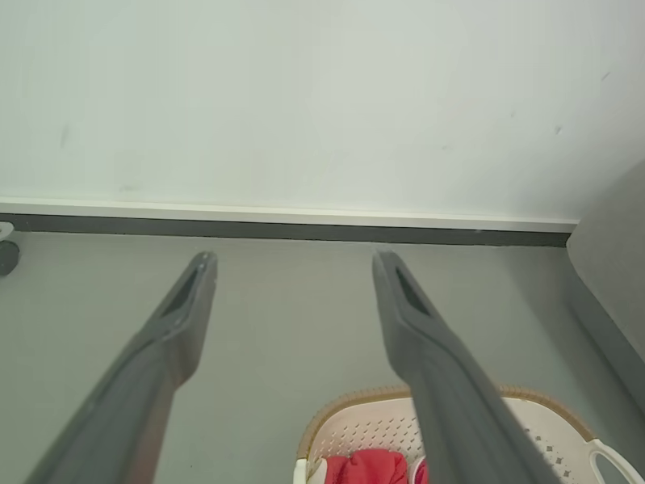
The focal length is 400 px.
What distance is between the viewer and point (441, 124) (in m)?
0.598

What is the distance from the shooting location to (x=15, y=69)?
45.6 cm

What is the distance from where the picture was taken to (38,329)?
491mm

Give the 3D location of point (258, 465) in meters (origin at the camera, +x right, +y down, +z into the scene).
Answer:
(-0.071, 0.249, 0.425)

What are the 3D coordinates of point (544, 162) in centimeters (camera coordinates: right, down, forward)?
(36.6, -13.1, 67.1)

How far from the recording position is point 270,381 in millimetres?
500

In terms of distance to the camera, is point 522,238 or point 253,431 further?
point 522,238

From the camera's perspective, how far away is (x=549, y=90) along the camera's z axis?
58.5 cm

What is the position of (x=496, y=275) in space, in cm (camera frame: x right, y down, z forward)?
(31.1, 5.9, 72.5)

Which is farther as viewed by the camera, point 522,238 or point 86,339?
point 522,238

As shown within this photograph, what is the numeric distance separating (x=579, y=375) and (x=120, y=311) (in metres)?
0.677

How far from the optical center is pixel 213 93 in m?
0.517

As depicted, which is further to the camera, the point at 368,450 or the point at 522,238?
the point at 522,238

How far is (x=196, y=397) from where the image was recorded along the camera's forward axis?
18.39 inches

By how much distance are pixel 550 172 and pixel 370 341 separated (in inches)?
16.60

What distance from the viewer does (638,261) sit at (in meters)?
0.525

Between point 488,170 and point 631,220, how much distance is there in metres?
0.208

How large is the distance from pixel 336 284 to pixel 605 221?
39.6 centimetres

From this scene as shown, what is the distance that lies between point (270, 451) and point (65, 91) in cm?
51.9

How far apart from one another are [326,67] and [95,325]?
1.533ft

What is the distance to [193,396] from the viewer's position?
46.6cm
